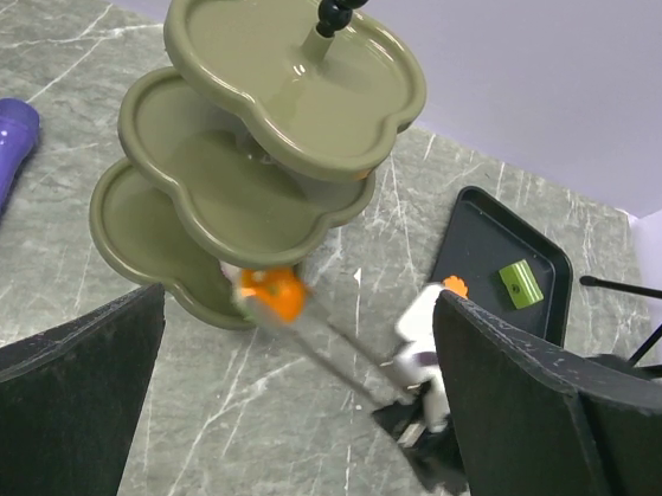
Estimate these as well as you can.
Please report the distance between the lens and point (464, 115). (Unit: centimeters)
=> Approx. 74.4 cm
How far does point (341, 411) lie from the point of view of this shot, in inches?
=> Approx. 20.9 in
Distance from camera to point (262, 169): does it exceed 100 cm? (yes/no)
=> No
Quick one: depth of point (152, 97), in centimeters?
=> Approx. 40.0 cm
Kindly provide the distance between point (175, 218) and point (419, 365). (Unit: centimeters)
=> Approx. 35.7 cm
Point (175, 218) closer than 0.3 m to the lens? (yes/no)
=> No
